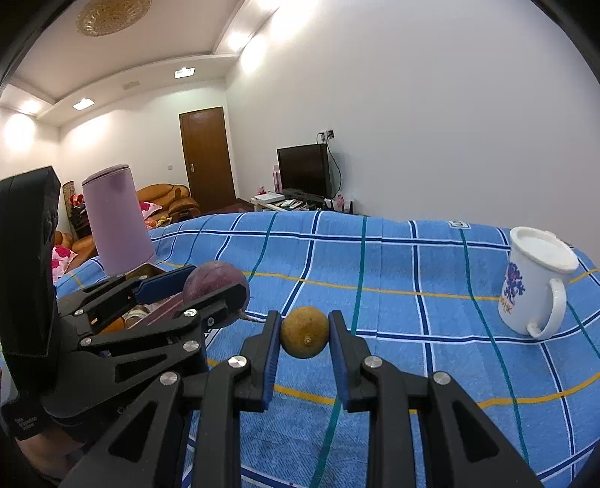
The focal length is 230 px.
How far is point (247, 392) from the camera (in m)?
0.066
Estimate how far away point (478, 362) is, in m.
0.147
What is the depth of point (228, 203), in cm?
442.4
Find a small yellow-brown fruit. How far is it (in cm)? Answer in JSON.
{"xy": [304, 332], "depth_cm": 10.5}
